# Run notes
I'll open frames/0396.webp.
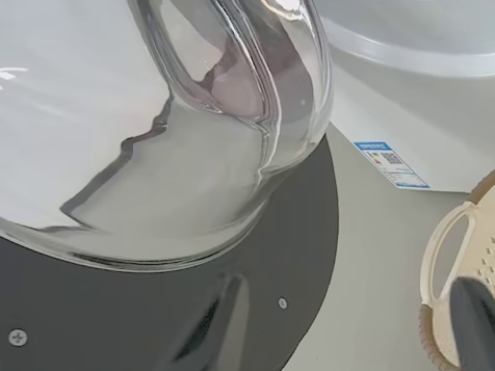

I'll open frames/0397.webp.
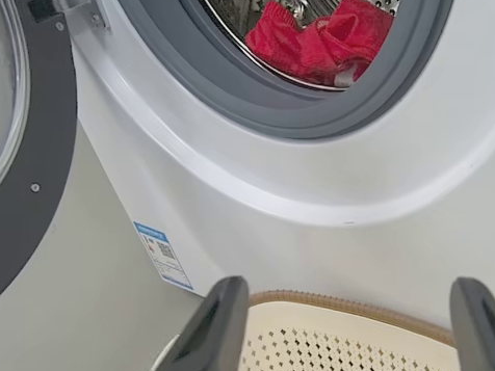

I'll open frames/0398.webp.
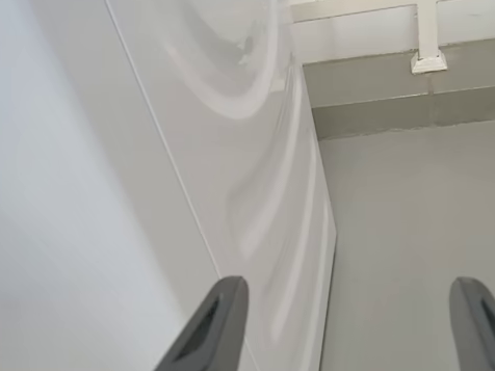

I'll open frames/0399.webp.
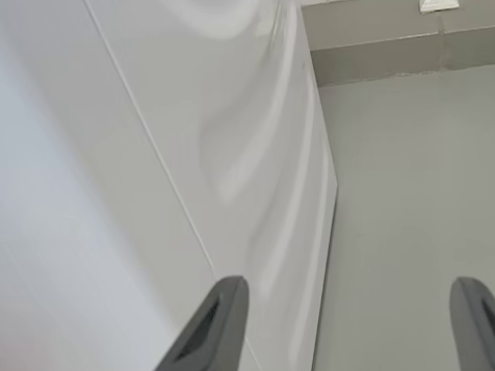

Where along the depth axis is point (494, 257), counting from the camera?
53.6 centimetres.
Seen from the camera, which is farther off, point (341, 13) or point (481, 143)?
Point (341, 13) lies farther out.
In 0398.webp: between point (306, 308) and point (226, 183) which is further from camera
It's point (306, 308).
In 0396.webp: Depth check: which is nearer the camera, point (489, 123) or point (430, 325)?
That's point (430, 325).
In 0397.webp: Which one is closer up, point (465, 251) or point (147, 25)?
Point (465, 251).
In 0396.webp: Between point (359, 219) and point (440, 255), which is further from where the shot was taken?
Point (359, 219) is further.
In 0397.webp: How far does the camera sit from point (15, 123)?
50.2 centimetres or so.
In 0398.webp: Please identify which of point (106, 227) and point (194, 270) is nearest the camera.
Point (106, 227) sits closer.
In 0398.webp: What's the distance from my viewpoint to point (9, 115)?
It's 22.9 centimetres away.
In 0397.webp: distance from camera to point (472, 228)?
Roughly 35.8 centimetres.
